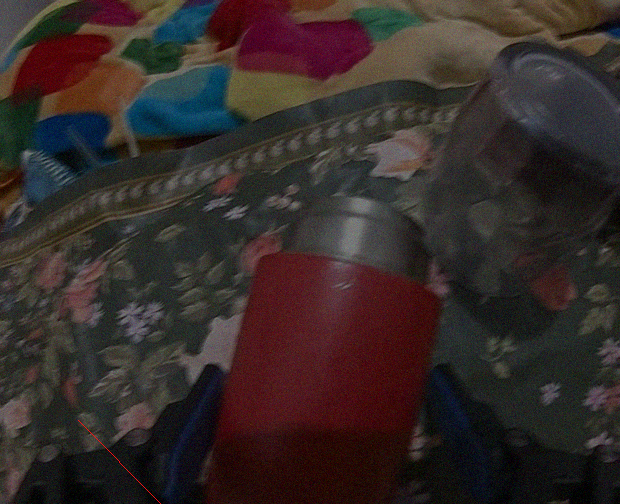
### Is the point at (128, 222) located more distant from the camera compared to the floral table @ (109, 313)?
yes

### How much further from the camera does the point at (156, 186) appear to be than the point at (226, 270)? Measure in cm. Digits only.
15.0

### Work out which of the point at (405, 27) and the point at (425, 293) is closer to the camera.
point at (425, 293)

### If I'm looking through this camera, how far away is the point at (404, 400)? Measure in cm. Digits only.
8.0

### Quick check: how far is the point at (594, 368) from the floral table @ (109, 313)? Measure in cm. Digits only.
25.1

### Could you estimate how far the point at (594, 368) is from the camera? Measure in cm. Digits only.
10.7

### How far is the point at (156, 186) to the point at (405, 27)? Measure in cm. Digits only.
32.4

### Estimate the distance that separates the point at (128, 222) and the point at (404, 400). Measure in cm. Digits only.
30.6

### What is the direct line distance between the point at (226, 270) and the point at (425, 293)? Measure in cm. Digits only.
9.8

